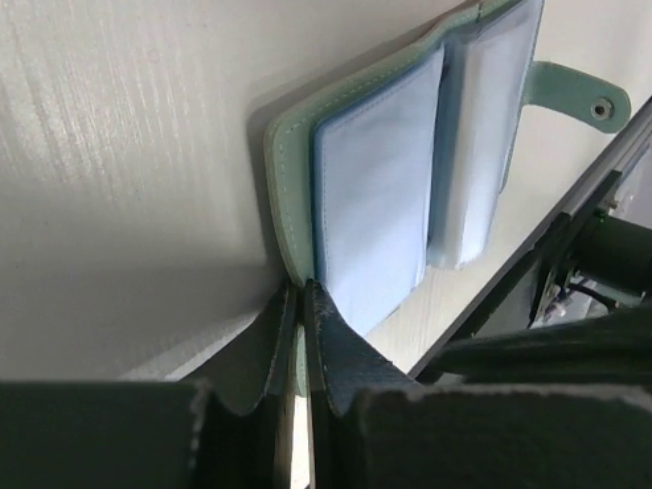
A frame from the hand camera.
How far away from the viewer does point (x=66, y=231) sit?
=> 3.4 inches
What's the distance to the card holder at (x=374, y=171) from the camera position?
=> 5.9 inches
